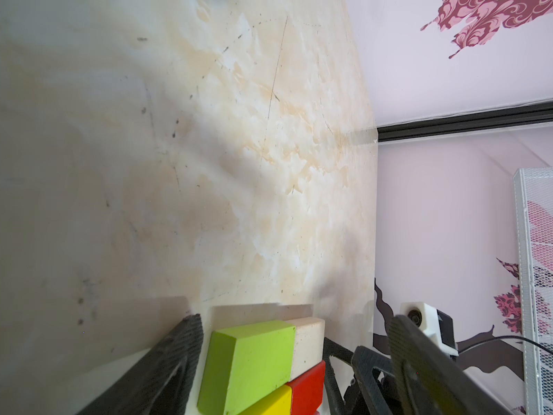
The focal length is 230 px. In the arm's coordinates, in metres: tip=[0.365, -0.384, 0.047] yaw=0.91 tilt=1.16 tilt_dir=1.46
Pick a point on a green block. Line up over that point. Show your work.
Green block: at (251, 352)
Spot straight below the gripper: (228, 313)
Gap right in the image ~ 0.001 m
Gap up in the image ~ -0.014 m
Image right, in the arm's axes = (cos(yaw), sin(yaw)) = (cos(0.91), sin(0.91)) = (0.614, 0.790)
Image up, in the arm's axes = (-sin(yaw), cos(yaw)) = (-0.790, 0.614)
Move = gap right * image right + gap up * image up = 0.001 * (0.614, 0.790) + (-0.014) * (-0.790, 0.614) = (0.012, -0.008) m
New position = tip + move = (0.365, -0.384) + (0.012, -0.008) = (0.377, -0.392) m
Distance to move = sqrt(0.012**2 + (-0.008)**2) = 0.014 m
Lined up already (within 0.02 m)? 0.014 < 0.02, so yes
